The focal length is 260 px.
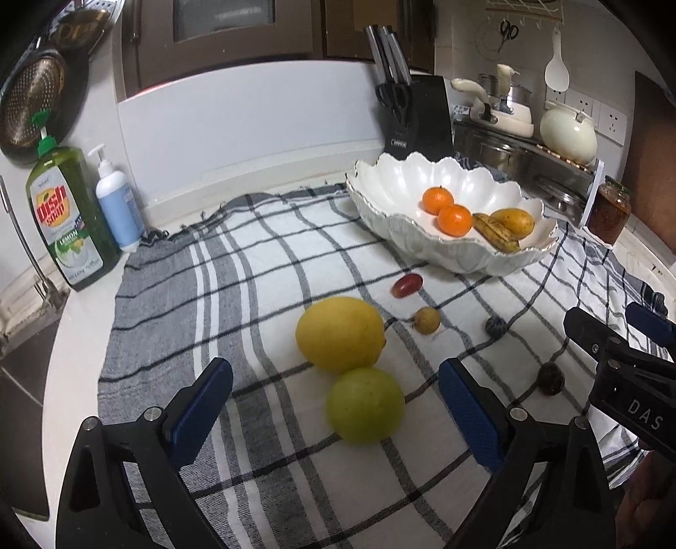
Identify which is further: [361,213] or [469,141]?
[469,141]

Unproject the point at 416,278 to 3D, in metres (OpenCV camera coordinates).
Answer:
(0.078, -0.009, 0.242)

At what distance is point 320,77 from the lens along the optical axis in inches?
14.97

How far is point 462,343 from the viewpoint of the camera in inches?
7.78

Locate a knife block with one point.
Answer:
[416, 114]

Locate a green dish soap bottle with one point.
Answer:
[68, 220]

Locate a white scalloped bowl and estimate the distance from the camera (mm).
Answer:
(380,190), 369 mm

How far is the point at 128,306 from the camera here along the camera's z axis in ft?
0.772

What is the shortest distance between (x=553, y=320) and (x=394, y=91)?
45.2cm

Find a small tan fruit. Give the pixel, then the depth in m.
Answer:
[427,321], 0.201 m

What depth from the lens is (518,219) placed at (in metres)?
0.268

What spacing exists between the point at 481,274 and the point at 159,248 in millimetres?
422

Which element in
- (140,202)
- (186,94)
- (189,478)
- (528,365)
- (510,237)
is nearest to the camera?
(189,478)

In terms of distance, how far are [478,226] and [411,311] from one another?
185mm

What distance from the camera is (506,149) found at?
444 mm

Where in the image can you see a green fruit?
[366,406]

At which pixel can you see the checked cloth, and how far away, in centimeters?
(262, 262), 29.1 centimeters

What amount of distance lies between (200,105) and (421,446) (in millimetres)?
526

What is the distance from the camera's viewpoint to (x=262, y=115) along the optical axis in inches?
15.10

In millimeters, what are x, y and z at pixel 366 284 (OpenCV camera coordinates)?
(32, -3, 259)

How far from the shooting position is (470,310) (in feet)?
0.745

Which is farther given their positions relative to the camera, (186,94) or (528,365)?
(186,94)

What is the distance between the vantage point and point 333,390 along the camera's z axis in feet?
0.465
